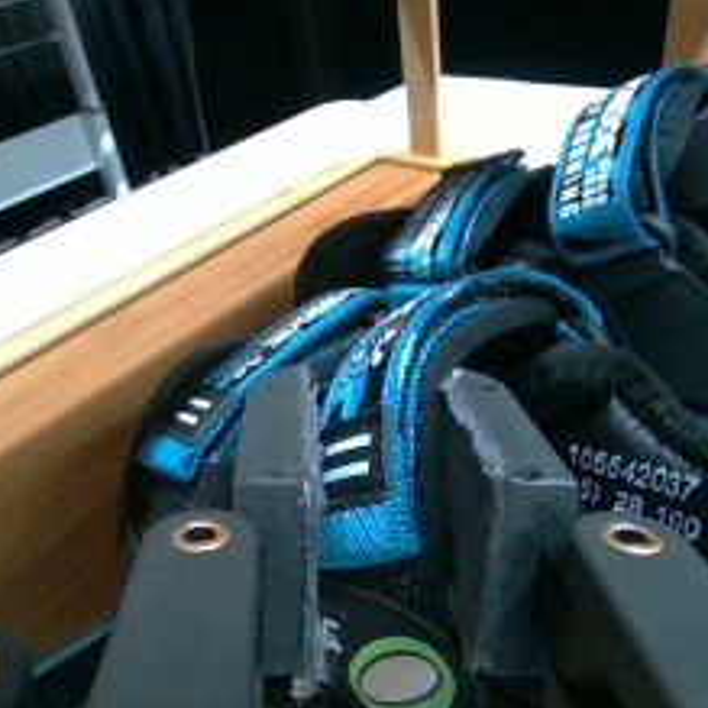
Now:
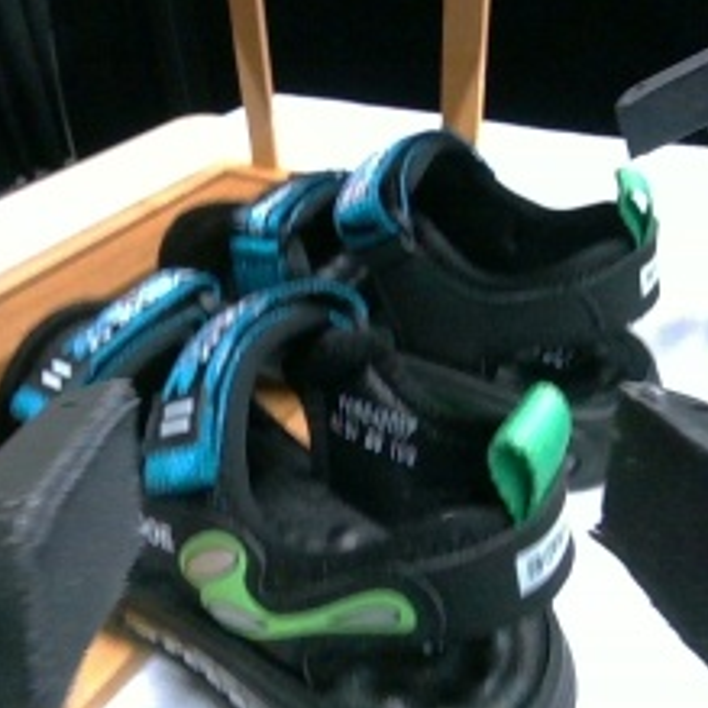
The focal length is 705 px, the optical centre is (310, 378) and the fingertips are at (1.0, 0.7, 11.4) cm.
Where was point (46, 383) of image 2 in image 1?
[181, 420]
